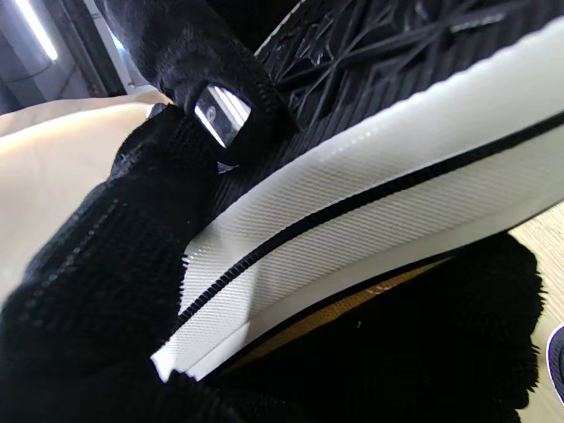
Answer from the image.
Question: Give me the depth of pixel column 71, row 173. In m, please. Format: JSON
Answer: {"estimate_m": 0.663}

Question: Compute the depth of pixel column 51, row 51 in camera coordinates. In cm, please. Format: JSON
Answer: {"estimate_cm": 268.4}

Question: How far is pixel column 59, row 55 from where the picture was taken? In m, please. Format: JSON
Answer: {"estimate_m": 2.697}

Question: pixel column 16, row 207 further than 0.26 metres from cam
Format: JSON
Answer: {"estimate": true}

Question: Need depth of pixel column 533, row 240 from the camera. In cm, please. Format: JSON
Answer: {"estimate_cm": 23.5}

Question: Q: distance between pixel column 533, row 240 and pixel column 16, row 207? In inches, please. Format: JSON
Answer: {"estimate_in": 31.1}

